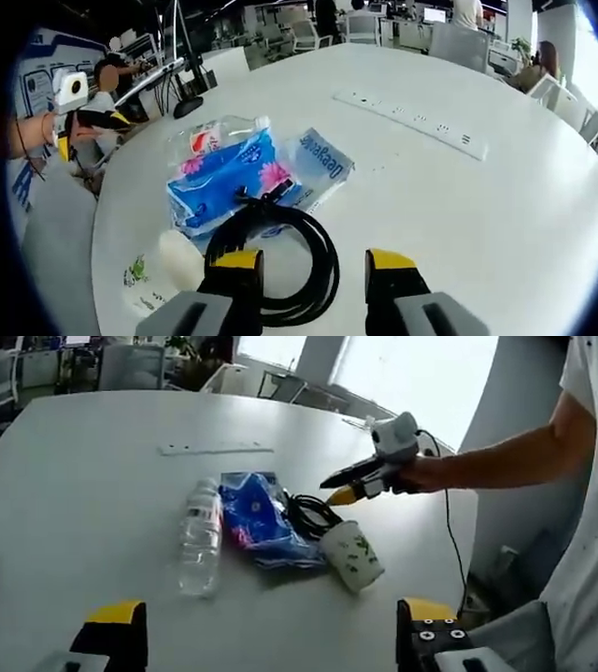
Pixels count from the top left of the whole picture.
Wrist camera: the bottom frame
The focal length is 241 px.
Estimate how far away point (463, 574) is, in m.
0.41
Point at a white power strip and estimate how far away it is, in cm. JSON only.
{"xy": [214, 446], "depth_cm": 54.7}
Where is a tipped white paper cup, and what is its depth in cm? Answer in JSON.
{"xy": [354, 555], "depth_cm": 28.9}
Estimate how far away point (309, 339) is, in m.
2.82
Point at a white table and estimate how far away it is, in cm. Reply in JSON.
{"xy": [71, 468], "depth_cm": 32.0}
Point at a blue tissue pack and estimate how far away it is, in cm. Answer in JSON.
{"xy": [263, 516], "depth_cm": 32.4}
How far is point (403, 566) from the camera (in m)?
0.38
